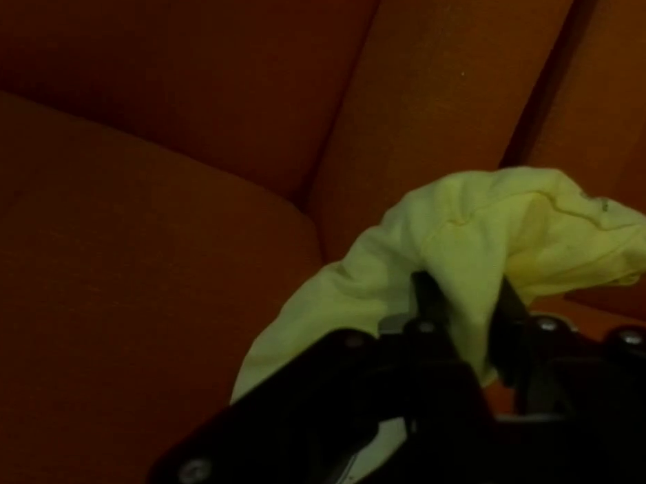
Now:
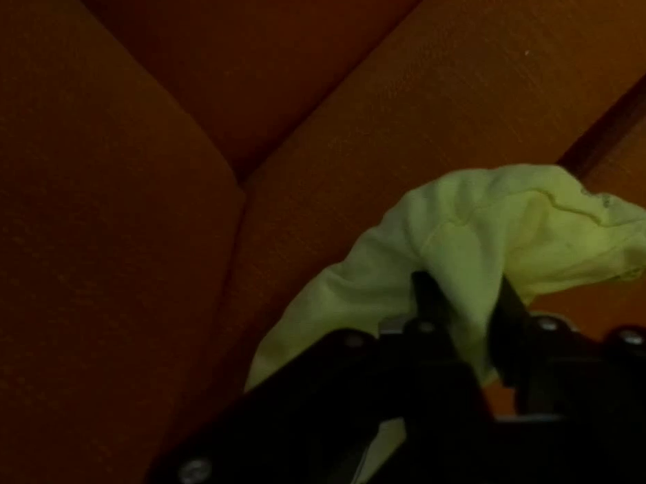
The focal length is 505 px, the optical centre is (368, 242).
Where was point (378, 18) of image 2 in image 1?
[350, 39]
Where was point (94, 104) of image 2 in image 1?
[217, 230]
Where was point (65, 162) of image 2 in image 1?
[228, 277]
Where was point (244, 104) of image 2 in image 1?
[282, 151]
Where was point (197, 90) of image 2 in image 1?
[246, 157]
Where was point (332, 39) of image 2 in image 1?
[323, 73]
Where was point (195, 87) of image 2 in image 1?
[243, 156]
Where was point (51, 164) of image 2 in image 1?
[225, 282]
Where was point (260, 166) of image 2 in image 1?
[312, 191]
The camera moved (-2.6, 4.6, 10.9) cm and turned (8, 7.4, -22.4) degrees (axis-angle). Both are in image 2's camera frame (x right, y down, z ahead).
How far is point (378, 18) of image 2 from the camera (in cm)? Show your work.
Same point in image 1: (350, 39)
Lens distortion: small
With the camera's turn undone = (350, 39) rotated by (-8, -7.4, 22.4) degrees = (351, 111)
Parallax in y = 111 - 18 = 93 px
Pixels from centre = 111 - 242 = -131 px
Depth = (focal length * move down - pixels from centre * move ahead) / parallax = (505 * 4.6 - (-131) * 10.9) / 93 = (2323 - (-1427.9)) / 93 = 3750.9 / 93 = 40.3 cm
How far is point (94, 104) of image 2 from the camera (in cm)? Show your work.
Same point in image 1: (217, 230)
Lens distortion: small
With the camera's turn undone = (217, 230) rotated by (-8, -7.4, 22.4) degrees = (148, 228)
Parallax in y = 228 - 104 = 124 px
Pixels from centre = 228 - 242 = -14 px
Depth = (focal length * move down - pixels from centre * move ahead) / parallax = (505 * 4.6 - (-14) * 10.9) / 124 = (2323 - (-152.6)) / 124 = 2475.6 / 124 = 20.0 cm
